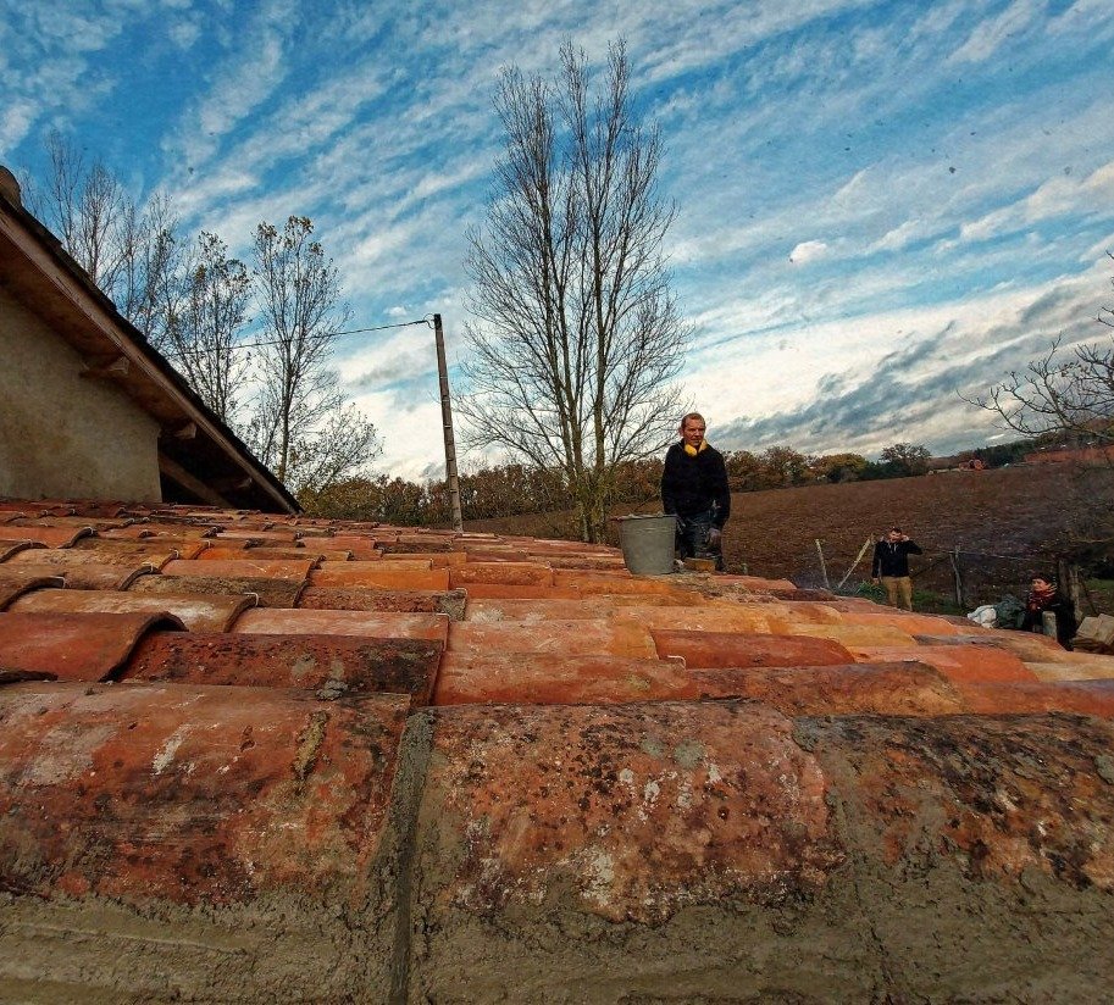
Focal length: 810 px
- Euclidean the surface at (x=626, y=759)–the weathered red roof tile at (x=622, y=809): 0.04 m
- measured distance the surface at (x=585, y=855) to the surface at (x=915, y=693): 0.37 m
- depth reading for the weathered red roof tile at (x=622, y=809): 0.72 m
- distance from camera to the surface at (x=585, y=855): 0.71 m
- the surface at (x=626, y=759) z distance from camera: 0.73 m
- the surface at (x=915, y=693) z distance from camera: 0.81 m
